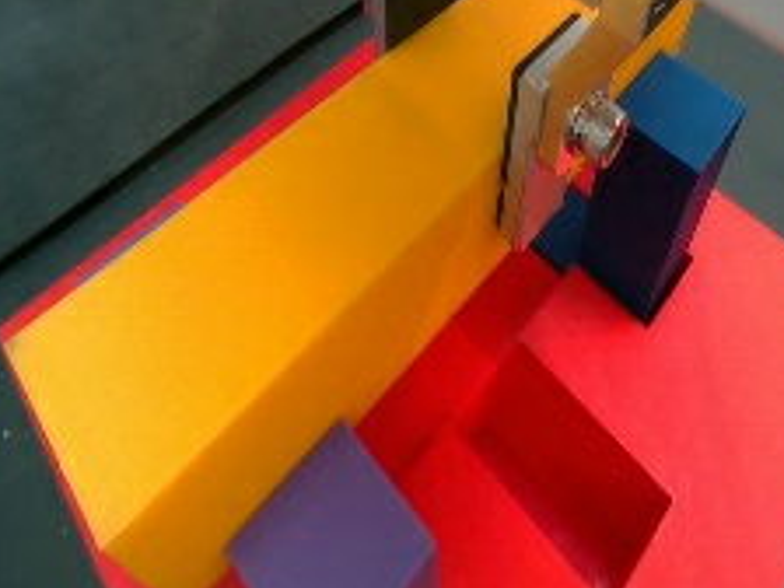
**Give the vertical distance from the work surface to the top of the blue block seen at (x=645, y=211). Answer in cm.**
10.8

